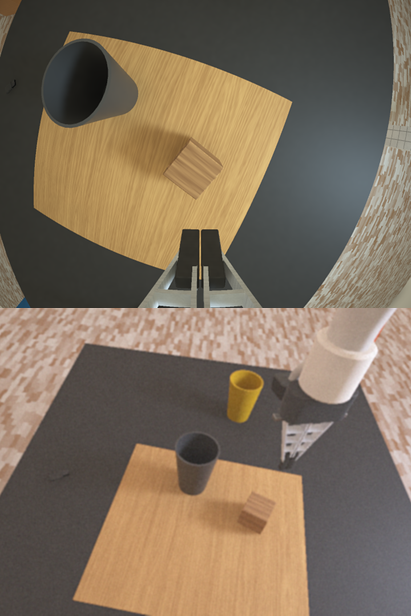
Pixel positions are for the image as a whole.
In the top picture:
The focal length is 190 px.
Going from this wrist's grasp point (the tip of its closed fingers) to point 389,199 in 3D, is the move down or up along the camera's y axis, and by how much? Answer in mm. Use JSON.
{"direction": "down", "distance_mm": 368}

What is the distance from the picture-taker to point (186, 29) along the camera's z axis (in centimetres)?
23.4

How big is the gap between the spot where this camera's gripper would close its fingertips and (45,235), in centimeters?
40.1

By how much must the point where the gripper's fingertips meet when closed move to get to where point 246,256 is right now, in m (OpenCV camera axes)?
(0.074, 0.135, 0.199)

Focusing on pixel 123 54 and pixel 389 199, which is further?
pixel 389 199

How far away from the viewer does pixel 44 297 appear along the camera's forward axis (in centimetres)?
32.5

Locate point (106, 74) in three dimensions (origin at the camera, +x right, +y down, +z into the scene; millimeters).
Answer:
(-131, -104, 219)

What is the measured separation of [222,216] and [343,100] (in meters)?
0.279

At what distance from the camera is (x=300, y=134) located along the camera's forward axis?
0.873 ft

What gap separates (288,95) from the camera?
0.839 ft

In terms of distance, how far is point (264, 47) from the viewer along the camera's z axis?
242 mm

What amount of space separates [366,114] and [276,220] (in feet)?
0.842

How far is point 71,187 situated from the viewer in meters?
0.267

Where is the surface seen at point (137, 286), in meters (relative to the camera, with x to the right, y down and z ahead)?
(-0.135, 0.266, 0.308)

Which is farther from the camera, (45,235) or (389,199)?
(389,199)

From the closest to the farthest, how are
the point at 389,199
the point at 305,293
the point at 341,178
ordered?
1. the point at 341,178
2. the point at 305,293
3. the point at 389,199

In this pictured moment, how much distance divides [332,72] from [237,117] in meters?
0.183

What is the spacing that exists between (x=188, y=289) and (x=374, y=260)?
89.35 inches

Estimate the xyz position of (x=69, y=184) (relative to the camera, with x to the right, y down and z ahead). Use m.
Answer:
(-0.226, 0.051, 0.266)

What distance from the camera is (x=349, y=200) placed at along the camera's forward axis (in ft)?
0.957

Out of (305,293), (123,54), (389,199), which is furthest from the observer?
(389,199)

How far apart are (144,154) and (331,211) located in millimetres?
335

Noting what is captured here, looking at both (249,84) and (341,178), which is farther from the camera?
(341,178)

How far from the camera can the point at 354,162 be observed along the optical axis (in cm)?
27.9

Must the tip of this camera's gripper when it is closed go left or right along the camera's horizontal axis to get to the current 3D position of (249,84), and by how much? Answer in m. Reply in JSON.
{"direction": "right", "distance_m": 0.064}

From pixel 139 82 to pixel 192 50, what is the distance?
0.085 m

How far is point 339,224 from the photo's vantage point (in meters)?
0.300
